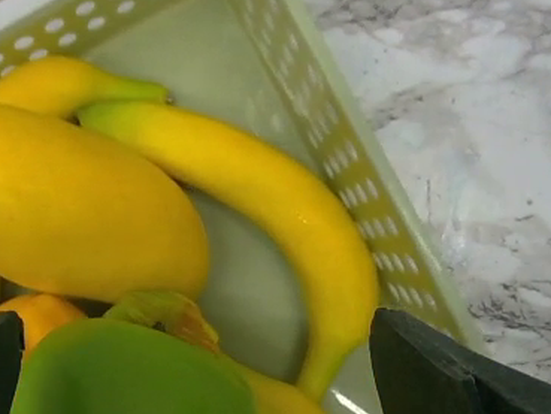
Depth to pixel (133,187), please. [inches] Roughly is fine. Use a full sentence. Pixel (133,187) lies at roughly 9 inches from the camera.
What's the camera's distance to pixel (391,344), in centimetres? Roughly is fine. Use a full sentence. The camera sees pixel (391,344) at a depth of 13 centimetres.
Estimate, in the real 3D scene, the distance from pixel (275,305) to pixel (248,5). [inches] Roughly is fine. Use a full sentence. Pixel (248,5) lies at a distance from pixel (275,305) of about 5 inches.
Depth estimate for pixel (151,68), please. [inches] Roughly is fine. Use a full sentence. Pixel (151,68) is at a depth of 11 inches.
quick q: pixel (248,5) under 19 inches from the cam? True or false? true
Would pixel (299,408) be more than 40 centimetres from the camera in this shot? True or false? false
